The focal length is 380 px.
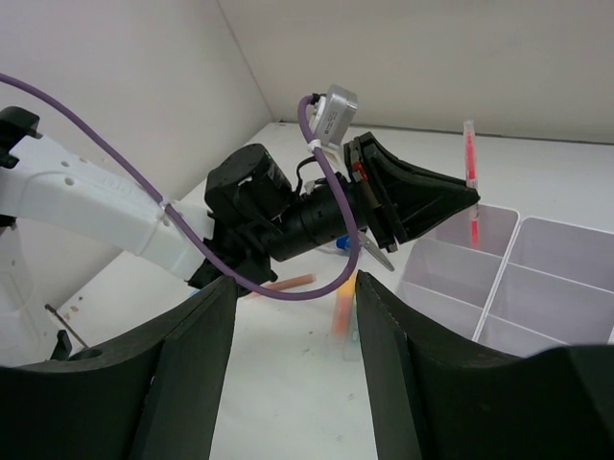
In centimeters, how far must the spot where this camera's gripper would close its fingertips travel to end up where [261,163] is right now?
19.4

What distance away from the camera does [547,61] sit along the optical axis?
0.581m

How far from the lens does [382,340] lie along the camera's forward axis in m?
0.095

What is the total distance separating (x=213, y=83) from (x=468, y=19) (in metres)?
0.609

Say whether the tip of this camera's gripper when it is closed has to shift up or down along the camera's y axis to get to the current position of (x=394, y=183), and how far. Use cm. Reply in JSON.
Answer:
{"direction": "up", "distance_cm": 6.3}

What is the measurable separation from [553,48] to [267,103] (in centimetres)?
71.9

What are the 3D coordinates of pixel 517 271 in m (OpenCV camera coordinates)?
(0.203, 0.038, 0.366)

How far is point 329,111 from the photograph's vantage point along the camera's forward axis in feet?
0.960

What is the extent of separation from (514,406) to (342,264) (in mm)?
555

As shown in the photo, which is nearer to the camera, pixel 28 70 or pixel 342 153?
pixel 342 153

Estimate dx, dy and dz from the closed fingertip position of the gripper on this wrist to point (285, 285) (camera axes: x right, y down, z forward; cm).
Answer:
(-3.2, 6.4, 45.0)

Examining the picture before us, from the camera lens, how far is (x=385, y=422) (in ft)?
0.304

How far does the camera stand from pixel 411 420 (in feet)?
0.223

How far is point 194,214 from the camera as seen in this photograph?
374mm

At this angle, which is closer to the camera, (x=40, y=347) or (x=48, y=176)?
(x=48, y=176)

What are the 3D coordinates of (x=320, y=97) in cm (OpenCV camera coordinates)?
(1.0, -11.0, 30.7)

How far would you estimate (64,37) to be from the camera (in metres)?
0.699

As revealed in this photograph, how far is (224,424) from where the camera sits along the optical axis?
469mm

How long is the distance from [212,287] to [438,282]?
391 millimetres

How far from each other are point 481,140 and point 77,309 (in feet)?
2.779

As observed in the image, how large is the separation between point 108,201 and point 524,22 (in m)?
0.624

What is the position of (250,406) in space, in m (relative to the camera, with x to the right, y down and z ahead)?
(-0.073, 0.220, 0.475)

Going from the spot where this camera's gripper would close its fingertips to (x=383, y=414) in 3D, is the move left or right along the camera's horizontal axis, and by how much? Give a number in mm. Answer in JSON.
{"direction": "right", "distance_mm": 24}

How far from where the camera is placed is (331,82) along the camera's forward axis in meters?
0.883

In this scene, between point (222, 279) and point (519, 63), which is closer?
point (222, 279)

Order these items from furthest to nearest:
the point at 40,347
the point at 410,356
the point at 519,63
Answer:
the point at 519,63 > the point at 40,347 > the point at 410,356

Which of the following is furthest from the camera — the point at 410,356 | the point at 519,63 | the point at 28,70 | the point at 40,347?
the point at 28,70
